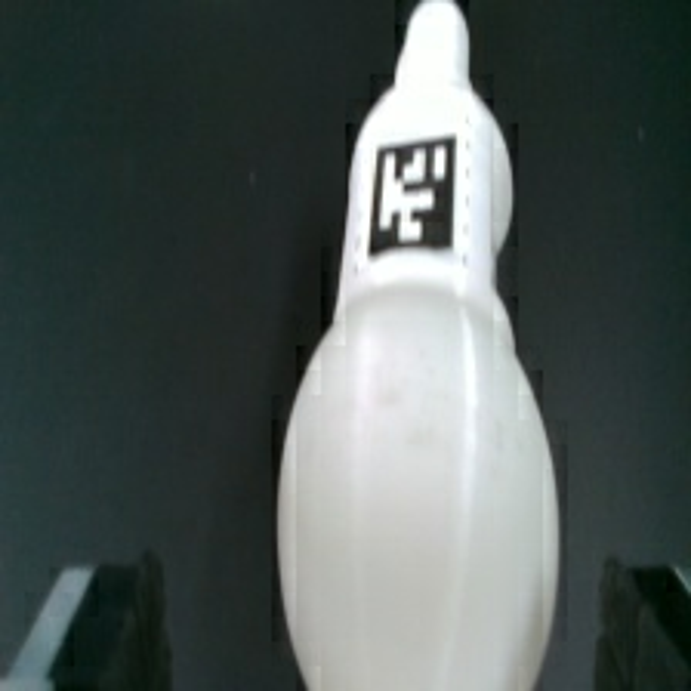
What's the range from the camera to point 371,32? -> About 17.7 cm from the camera.
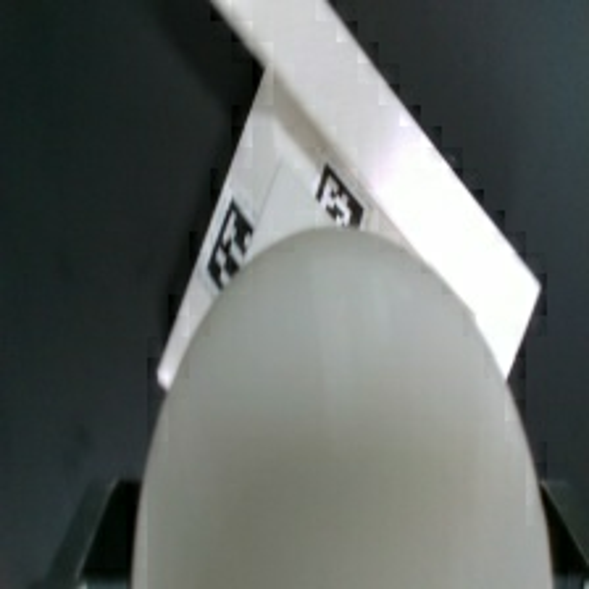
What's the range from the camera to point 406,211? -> About 16.3 cm from the camera.
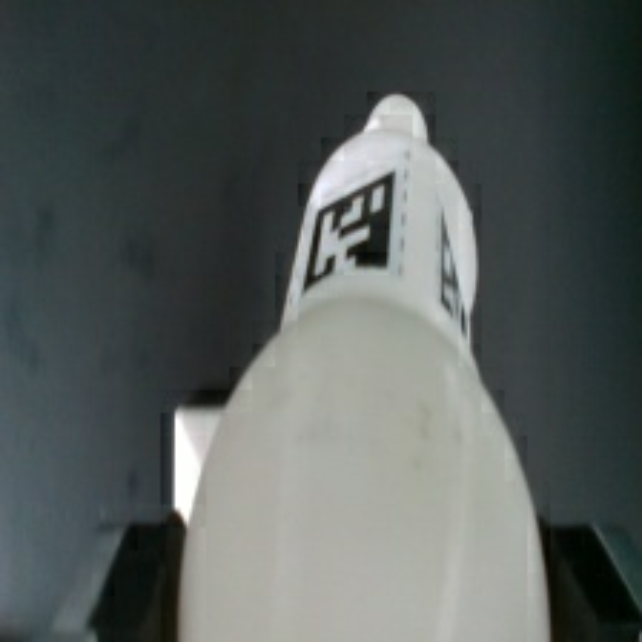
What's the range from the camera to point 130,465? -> About 20.8 cm from the camera.
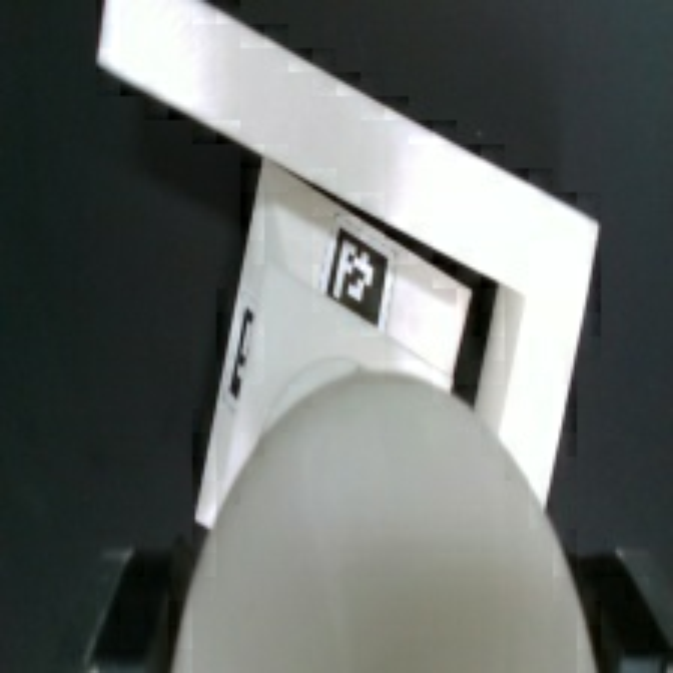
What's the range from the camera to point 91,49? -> About 18.5 cm from the camera.
